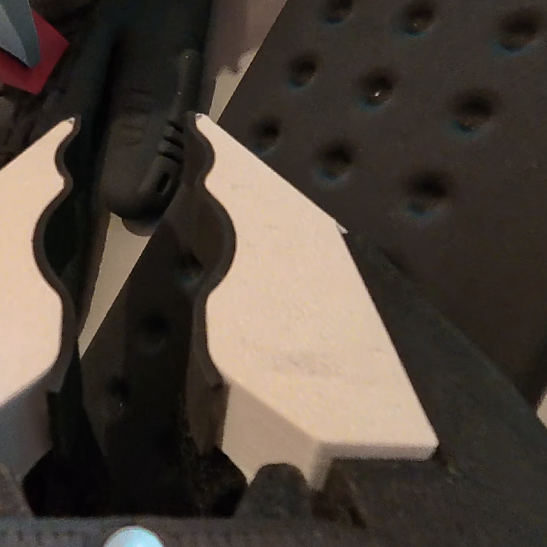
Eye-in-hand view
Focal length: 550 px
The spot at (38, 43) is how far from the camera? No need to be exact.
0.17 m
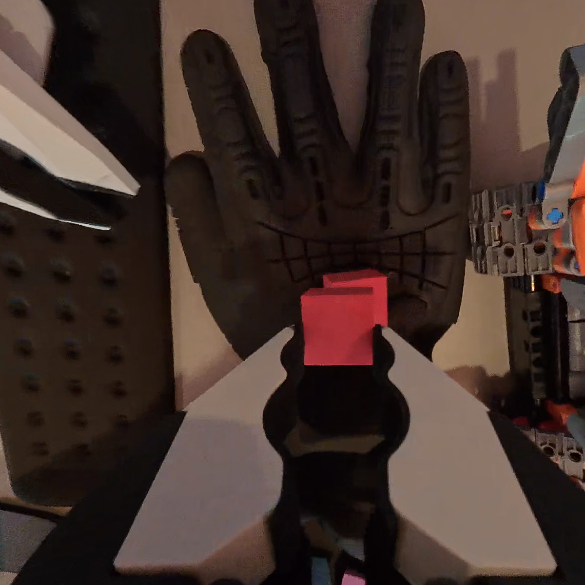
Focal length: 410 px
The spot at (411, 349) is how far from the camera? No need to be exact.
0.11 m
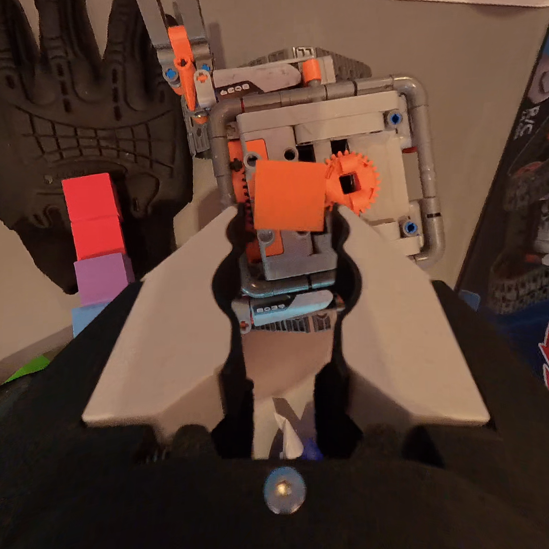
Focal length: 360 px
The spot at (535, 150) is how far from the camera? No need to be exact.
0.23 m
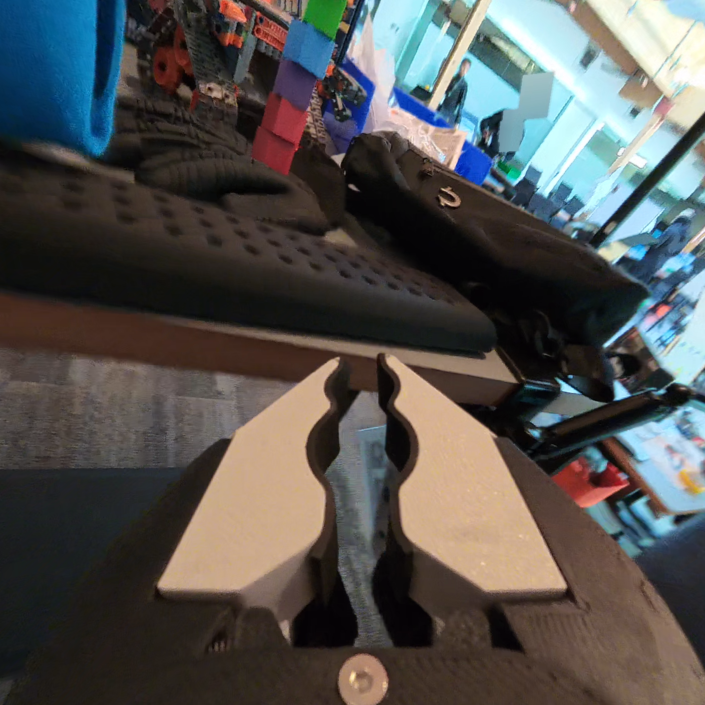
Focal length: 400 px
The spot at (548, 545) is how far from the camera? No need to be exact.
0.06 m
